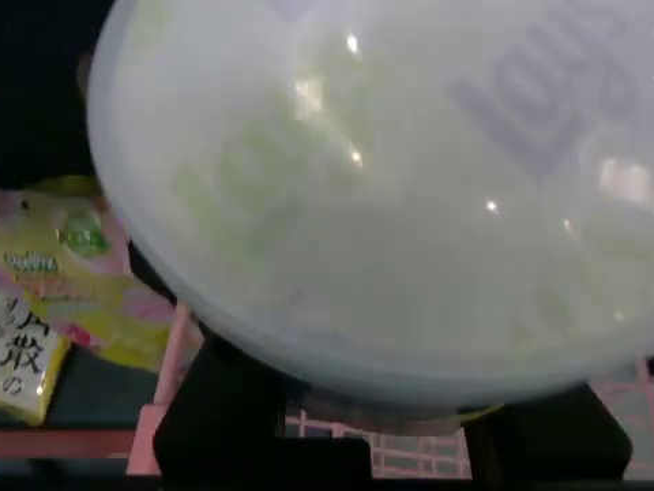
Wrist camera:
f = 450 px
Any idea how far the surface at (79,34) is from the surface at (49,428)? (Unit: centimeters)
35.9
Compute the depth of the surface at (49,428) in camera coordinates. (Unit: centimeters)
42.3
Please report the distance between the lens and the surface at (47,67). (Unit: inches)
16.1
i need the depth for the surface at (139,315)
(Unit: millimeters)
339
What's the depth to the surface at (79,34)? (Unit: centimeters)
37.6
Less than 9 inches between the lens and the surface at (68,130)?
No.
